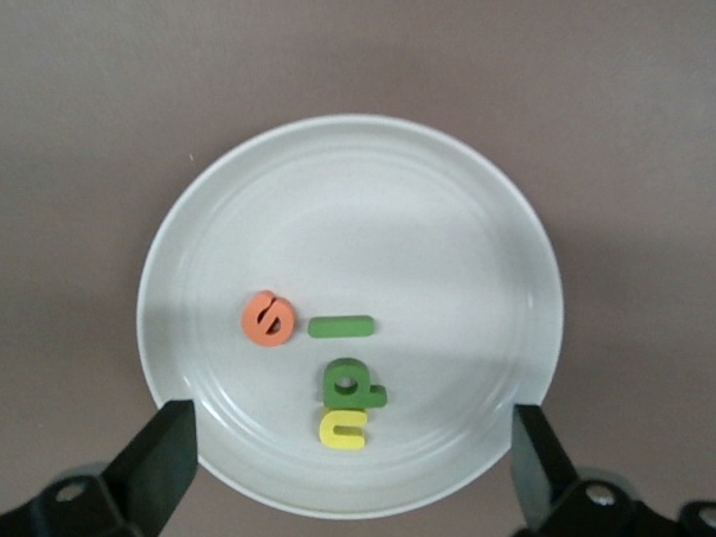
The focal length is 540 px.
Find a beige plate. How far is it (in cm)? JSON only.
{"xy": [502, 233], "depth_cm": 25.7}
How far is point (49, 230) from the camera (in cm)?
25.8
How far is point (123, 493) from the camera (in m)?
0.11
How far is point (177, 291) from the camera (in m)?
0.25
